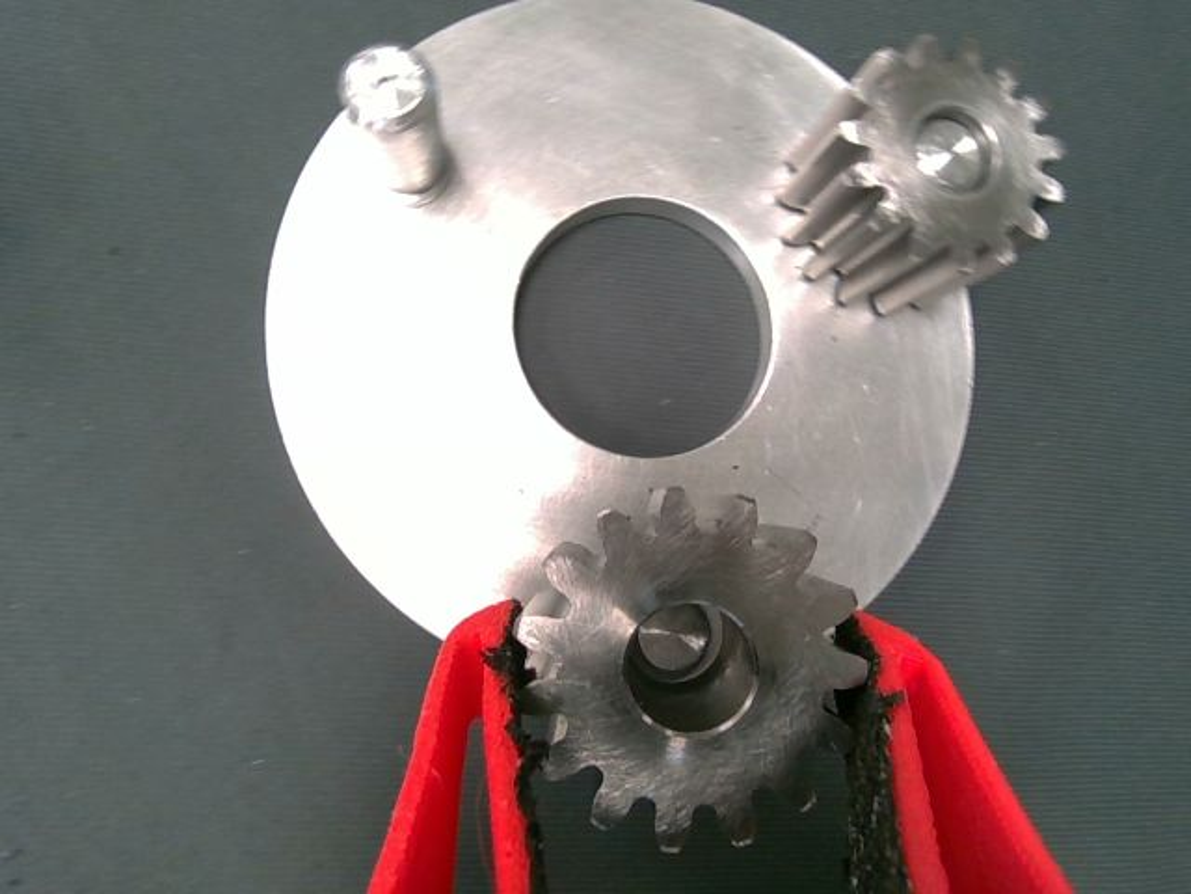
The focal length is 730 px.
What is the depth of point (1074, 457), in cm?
15.8
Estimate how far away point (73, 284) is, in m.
0.13
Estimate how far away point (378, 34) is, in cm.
14.1
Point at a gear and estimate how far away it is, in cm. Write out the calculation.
Location: (693, 671)
Endpoints: (676, 488), (707, 803)
Size in the image = √((707 − 676)² + (803 − 488)²) = 317 px
Physical size ≈ 3.5 cm
Distance from the camera = focal length × physical size ÷ size in the image = 730 × 3.5 ÷ 317 = 8.1 cm
